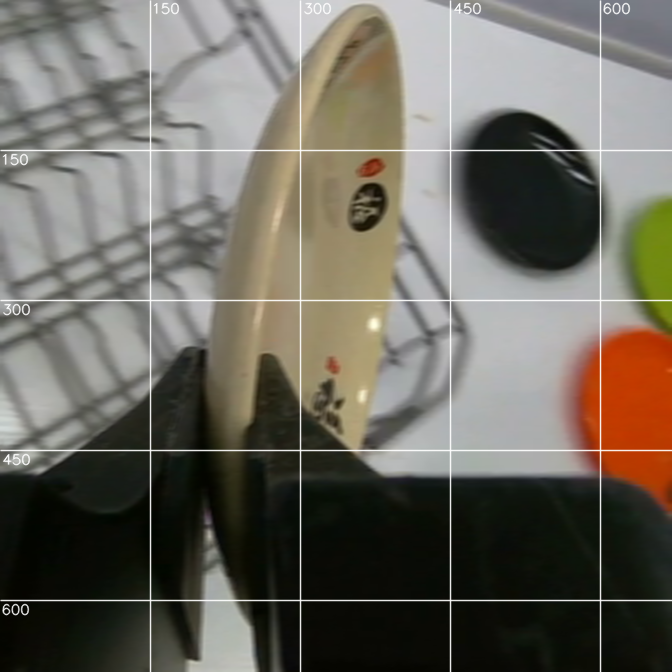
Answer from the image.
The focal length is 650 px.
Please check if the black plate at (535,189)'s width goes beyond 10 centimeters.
Yep.
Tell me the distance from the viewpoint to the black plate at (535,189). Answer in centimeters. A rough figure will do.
56 centimeters or so.
